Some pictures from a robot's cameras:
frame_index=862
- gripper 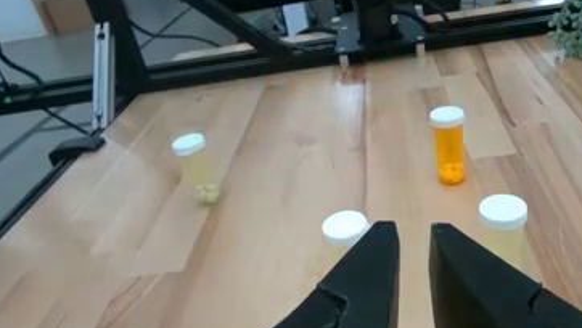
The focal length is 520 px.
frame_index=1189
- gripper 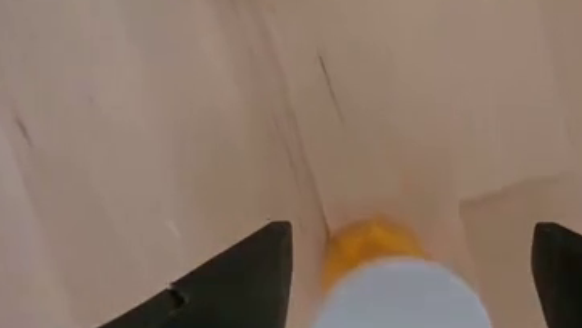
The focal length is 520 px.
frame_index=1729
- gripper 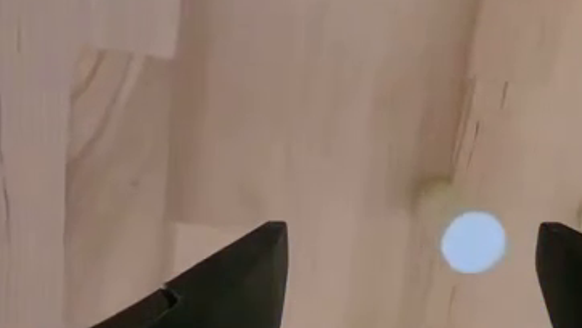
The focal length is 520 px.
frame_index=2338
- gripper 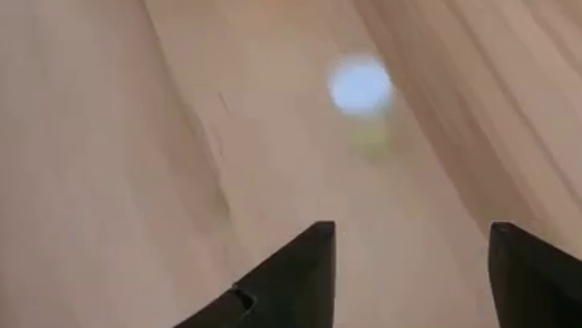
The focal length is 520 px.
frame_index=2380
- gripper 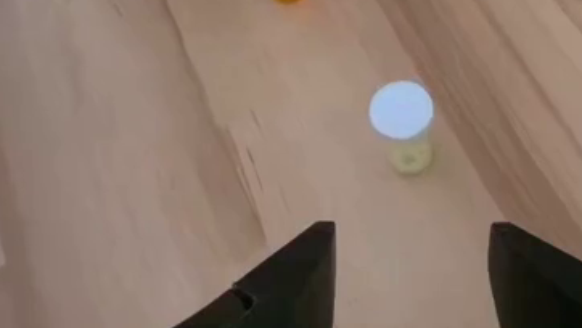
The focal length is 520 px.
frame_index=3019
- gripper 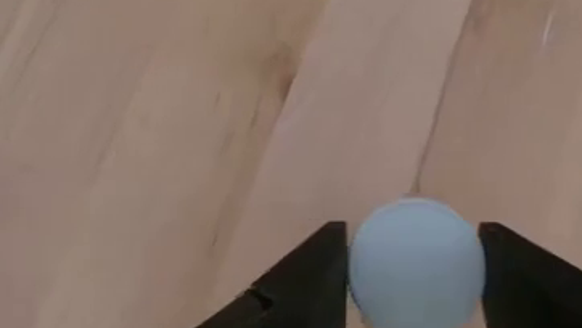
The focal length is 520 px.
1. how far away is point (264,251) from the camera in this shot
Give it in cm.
About 15.3 cm.
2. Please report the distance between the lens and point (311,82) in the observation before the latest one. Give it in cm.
29.3 cm or so.
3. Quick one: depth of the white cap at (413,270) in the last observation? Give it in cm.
Estimated at 8.5 cm.
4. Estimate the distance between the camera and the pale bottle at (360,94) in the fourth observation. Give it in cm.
I'd estimate 21.7 cm.
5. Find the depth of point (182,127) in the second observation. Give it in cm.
Close to 18.0 cm.
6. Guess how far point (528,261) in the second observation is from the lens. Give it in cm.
Roughly 17.7 cm.
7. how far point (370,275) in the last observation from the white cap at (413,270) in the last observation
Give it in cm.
It's about 0.7 cm.
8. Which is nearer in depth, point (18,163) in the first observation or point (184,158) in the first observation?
That would be point (184,158) in the first observation.
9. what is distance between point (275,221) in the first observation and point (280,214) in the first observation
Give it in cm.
0.8 cm or so.
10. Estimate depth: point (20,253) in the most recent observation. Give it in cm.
16.2 cm, roughly.
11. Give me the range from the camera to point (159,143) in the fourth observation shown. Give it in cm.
Close to 30.5 cm.
